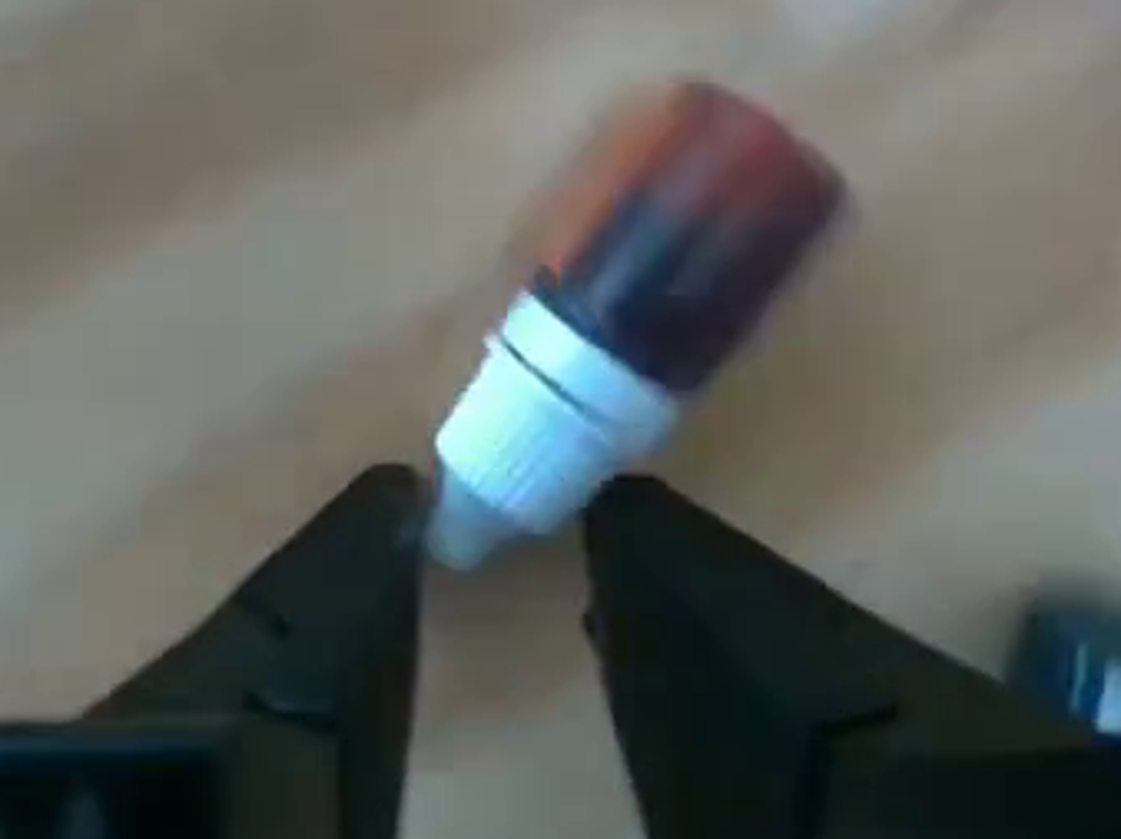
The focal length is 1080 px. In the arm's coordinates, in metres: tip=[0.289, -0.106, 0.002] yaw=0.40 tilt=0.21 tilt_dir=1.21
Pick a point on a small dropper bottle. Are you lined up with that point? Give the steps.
Small dropper bottle: pixel (648, 280)
Going straight down, the gripper lands at: (510, 506)
Offset right in the picture: about 0.008 m
Offset up in the picture: about 0.025 m
Picture right, in the arm's axes = (cos(yaw), sin(yaw)) = (cos(0.40), sin(0.40)) = (0.921, 0.389)
Picture up, in the arm's axes = (-sin(yaw), cos(yaw)) = (-0.389, 0.921)
Move = offset right * picture right + offset up * picture up = 0.008 * (0.921, 0.389) + 0.025 * (-0.389, 0.921) = (-0.002, 0.026) m
Target = tip + move = (0.289, -0.106) + (-0.002, 0.026) = (0.287, -0.080) m
Distance to move = sqrt((-0.002)^2 + 0.026^2) = 0.026 m
Lined up (within 0.02 m)? 0.026 >= 0.02, so no
